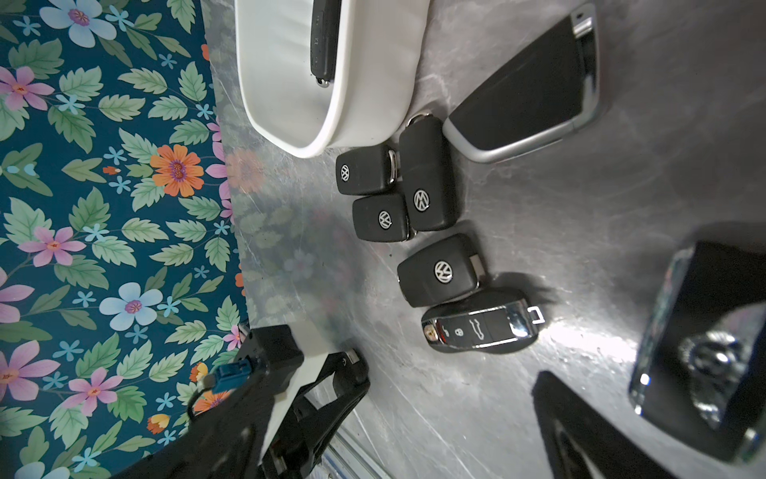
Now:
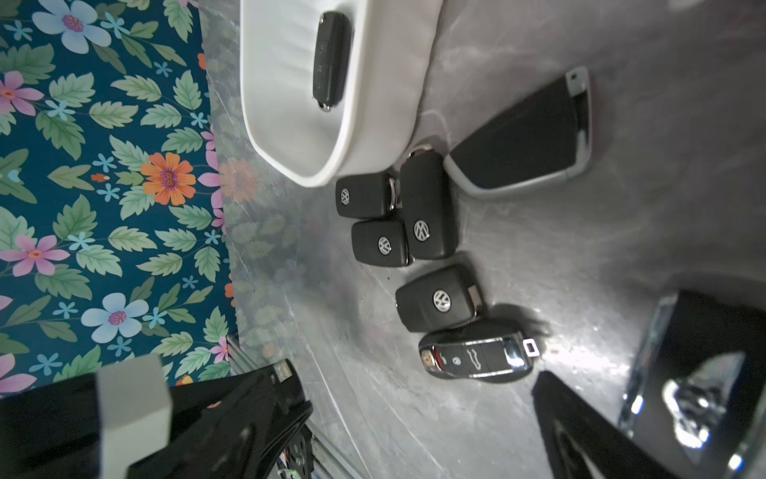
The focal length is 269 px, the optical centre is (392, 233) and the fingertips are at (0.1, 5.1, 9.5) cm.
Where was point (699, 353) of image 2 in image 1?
[719, 306]
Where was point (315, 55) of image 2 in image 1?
[311, 28]
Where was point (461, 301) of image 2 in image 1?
[463, 271]
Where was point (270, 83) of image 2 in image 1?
[268, 60]
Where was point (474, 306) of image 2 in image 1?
[477, 276]
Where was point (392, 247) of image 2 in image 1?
[393, 221]
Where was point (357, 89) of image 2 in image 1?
[348, 48]
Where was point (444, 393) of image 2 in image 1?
[448, 368]
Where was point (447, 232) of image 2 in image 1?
[447, 200]
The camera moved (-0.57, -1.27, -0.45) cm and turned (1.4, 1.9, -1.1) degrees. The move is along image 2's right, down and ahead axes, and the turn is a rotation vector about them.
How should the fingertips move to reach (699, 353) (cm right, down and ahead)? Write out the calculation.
Same point in image 1: (719, 306)
Lens distortion: small
Corrected for the turn = (719, 306) rotated by (-1.4, -1.9, 1.1) degrees = (698, 316)
Parallax in y = 316 - 353 = -37 px
Pixels from centre = 316 - 233 = 83 px
Depth = (focal length * move down - pixels from centre * move ahead) / parallax = (269 * (-1.27) - 83 * (-0.45)) / (-37) = (-341.63 - (-37.35)) / (-37) = -304.28 / (-37) = 8.2 cm
Right of the camera: about 9.4 cm
Down from the camera: about 3.5 cm
From the fingertips = (right, down, depth) - fingertips = (9.4, 3.5, 8.2) - (0.1, 5.1, 9.5) = (9.3, -1.6, -1.3) cm
If I closed now, would that point be between the fingertips? no
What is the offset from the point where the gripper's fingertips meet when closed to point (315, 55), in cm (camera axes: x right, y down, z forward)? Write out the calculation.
Same point in image 1: (311, 28)
Lens distortion: small
Corrected for the turn = (311, 28) rotated by (-1.4, -1.9, 1.1) degrees = (307, 35)
Parallax in y = 35 - 55 = -20 px
Pixels from centre = 35 - 233 = -198 px
Depth = (focal length * move down - pixels from centre * move ahead) / parallax = (269 * (-1.27) - (-198) * (-0.45)) / (-20) = (-341.63 - 89.1) / (-20) = -430.73 / (-20) = 21.5 cm
Right of the camera: about -6.3 cm
Down from the camera: about -13.3 cm
From the fingertips = (right, down, depth) - fingertips = (-6.3, -13.3, 21.5) - (0.1, 5.1, 9.5) = (-6.4, -18.4, 12.0) cm
If I closed now, would that point be between the fingertips? no
